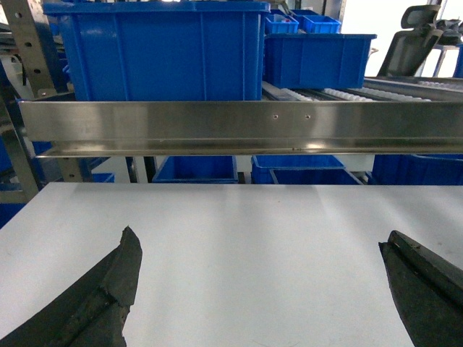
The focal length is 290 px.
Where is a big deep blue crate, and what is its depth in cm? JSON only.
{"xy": [145, 50], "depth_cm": 47.8}
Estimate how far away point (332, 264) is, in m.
0.430
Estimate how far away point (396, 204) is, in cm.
57.0
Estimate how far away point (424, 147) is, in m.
0.576
